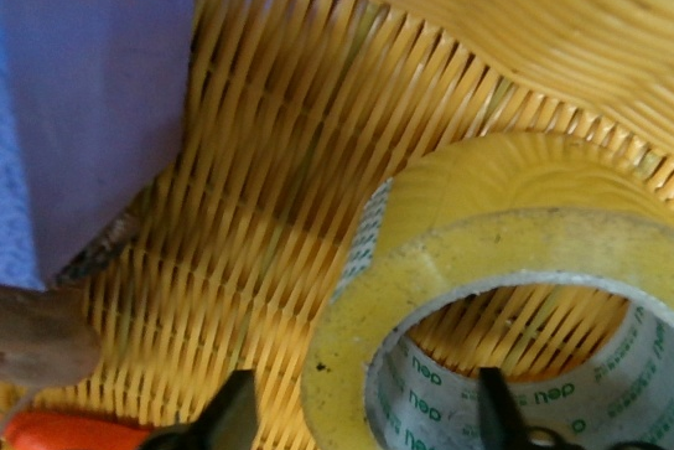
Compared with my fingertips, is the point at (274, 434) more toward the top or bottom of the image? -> Bottom
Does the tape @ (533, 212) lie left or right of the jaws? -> Right
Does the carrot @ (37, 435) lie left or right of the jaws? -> Left
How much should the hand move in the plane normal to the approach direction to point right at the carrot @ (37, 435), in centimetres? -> 13.1 centimetres to the left, then 3.2 centimetres down
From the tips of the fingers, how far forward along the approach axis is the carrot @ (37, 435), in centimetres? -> About 2.1 centimetres
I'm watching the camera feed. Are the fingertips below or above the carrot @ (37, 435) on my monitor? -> Above
